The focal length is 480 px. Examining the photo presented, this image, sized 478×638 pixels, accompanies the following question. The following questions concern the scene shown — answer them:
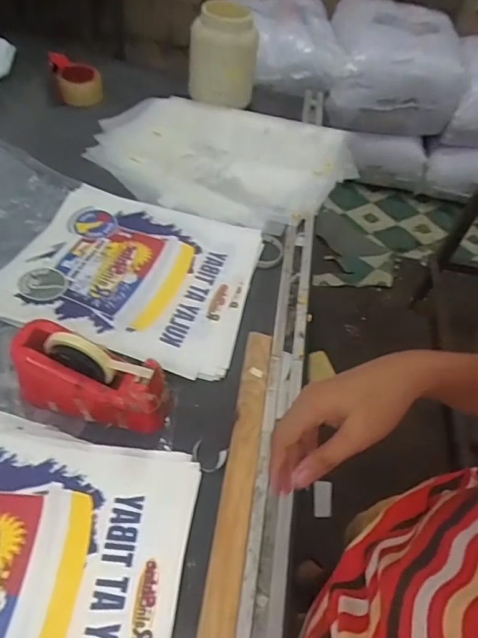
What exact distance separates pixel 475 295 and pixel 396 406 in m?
1.54

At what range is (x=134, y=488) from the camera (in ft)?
1.96

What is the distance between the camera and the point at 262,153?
1.09 meters

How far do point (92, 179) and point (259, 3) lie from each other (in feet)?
5.53

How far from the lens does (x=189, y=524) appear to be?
585mm

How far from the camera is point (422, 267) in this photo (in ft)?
6.66

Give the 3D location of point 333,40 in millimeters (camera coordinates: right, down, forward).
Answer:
(397, -1164, 2017)

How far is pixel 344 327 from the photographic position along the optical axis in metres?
1.84

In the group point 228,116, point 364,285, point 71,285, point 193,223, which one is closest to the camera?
point 71,285

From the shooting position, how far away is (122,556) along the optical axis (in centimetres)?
55.0

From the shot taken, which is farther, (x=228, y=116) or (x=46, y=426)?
(x=228, y=116)

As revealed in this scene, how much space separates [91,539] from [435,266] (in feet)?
4.96

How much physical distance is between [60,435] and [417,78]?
1970mm

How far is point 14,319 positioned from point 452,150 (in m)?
2.06

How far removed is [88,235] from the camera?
90.5 cm

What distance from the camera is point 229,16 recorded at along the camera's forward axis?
40.63 inches

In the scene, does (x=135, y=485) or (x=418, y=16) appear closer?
(x=135, y=485)

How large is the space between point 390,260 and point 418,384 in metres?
1.79

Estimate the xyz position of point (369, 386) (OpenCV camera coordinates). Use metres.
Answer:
(0.108, 0.056, 0.400)

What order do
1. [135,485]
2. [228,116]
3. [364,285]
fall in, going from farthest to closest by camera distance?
1. [364,285]
2. [228,116]
3. [135,485]

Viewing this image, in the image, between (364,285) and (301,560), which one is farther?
(364,285)

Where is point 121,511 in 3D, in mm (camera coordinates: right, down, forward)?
(-139, 229, 579)

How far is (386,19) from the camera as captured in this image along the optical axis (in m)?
2.21
